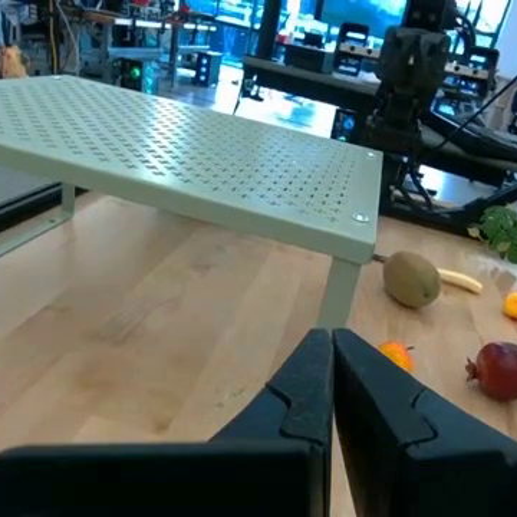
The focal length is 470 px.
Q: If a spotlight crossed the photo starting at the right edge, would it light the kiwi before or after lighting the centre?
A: before
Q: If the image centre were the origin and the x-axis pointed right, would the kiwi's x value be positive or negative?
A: positive
